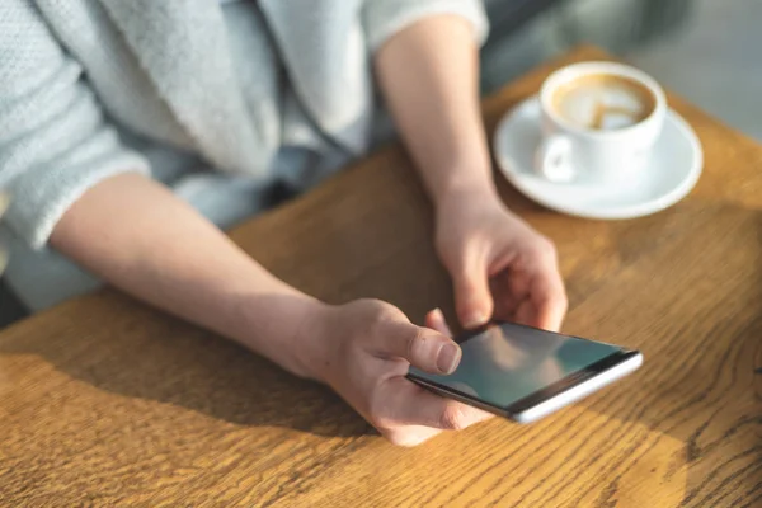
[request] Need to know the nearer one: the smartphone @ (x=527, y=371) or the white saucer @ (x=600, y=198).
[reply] smartphone
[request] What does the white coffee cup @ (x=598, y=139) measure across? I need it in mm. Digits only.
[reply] 89
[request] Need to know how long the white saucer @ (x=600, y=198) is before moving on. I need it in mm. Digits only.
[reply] 140
